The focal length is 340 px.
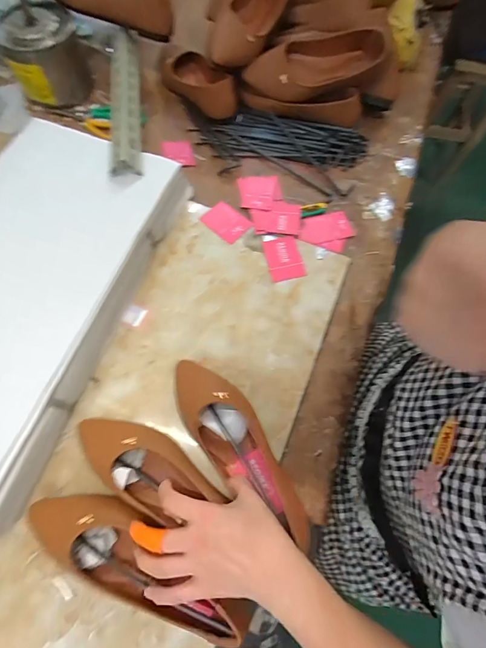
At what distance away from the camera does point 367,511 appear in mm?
434

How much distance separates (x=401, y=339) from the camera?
1.867 ft

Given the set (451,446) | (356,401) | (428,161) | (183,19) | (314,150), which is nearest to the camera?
(451,446)

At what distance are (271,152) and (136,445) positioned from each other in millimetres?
555

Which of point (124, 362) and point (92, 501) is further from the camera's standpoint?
point (124, 362)

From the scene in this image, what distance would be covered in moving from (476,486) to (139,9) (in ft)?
2.942

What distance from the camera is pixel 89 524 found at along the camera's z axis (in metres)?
0.366

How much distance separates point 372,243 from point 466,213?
1.499 metres

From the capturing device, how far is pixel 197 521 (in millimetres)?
333

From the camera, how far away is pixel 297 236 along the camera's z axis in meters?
0.561

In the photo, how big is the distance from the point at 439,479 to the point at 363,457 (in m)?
0.199

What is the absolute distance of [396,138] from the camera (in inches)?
26.70

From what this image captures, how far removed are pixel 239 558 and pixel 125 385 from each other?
0.257 m

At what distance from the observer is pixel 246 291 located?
0.524m

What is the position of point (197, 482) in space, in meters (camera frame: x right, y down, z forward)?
(-0.054, 0.188, 0.403)

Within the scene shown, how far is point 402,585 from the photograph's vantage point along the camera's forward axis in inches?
16.97

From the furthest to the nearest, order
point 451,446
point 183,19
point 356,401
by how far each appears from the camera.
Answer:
1. point 183,19
2. point 356,401
3. point 451,446

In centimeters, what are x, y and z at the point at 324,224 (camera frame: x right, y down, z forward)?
(14.0, -17.0, 58.3)

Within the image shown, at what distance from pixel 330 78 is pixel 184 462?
0.696 m

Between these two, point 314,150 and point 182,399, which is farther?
point 314,150

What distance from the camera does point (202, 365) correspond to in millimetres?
479

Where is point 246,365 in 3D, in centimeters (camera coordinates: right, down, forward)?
(0.6, 5.9, 48.2)

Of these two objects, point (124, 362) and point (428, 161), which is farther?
point (428, 161)
